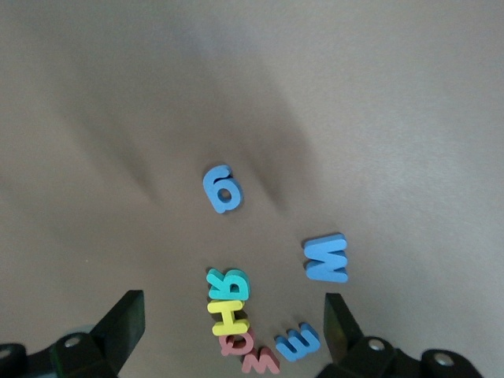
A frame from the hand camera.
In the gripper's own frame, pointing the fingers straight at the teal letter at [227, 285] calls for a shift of 1.2 cm left and 2.2 cm down.
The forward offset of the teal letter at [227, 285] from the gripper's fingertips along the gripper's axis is 8.5 cm.
